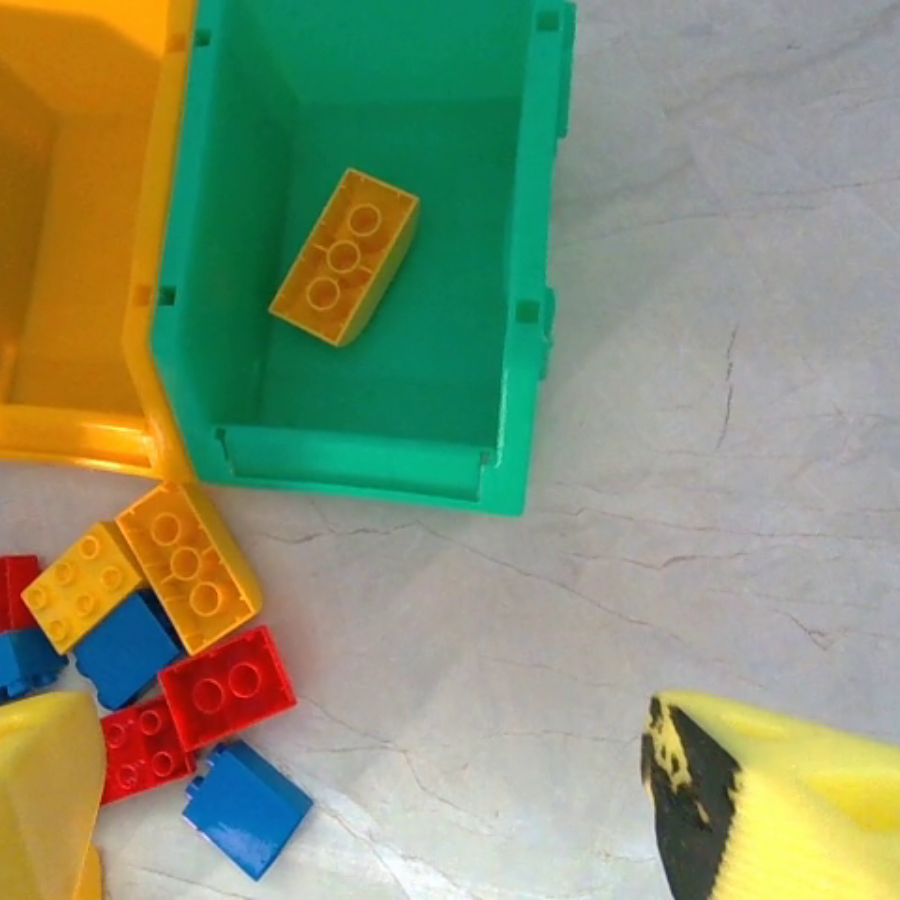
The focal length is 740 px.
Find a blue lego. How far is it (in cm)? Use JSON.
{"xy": [244, 805], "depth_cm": 27.7}
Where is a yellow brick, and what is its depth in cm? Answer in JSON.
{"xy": [94, 576], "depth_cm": 29.8}
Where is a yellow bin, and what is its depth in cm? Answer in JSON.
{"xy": [2, 308], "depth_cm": 32.2}
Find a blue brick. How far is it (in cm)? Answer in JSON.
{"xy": [12, 664], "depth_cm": 28.9}
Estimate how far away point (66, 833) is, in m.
0.084
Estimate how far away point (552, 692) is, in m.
0.269
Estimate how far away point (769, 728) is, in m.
0.078
